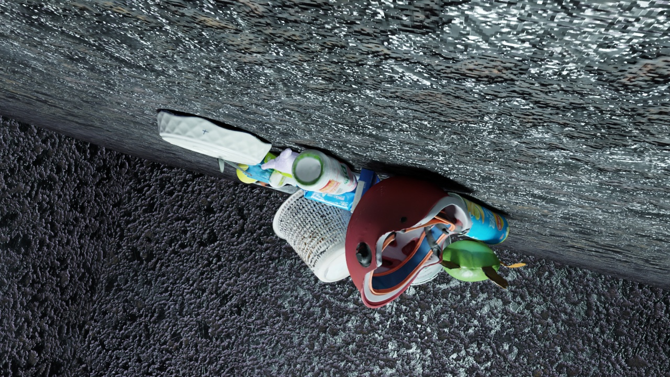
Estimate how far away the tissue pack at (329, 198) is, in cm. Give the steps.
Edges: (303, 196), (354, 195)
Real span parallel to the image plane ≈ 11.9 cm
Apparent span = √((354 − 303)² + (196 − 195)²) = 51 px
Focal length ≈ 480 px
Depth = focal length × real span / apparent span = 480 × 11.9 / 51 = 112.0 cm
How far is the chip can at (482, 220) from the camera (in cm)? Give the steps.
Edges: (462, 199), (507, 221)
Real span parallel to the image plane ≈ 10.1 cm
Apparent span = √((507 − 462)² + (221 − 199)²) = 50 px
Depth = focal length × real span / apparent span = 480 × 10.1 / 50 = 97.0 cm
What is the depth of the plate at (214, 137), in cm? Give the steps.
Edges: (157, 120), (265, 155)
Real span parallel to the image plane ≈ 20.5 cm
Apparent span = √((265 − 157)² + (155 − 120)²) = 114 px
Depth = focal length × real span / apparent span = 480 × 20.5 / 114 = 86.3 cm
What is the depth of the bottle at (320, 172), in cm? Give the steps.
Edges: (291, 167), (356, 177)
Real span parallel to the image plane ≈ 11.7 cm
Apparent span = √((356 − 291)² + (177 − 167)²) = 66 px
Depth = focal length × real span / apparent span = 480 × 11.7 / 66 = 85.1 cm
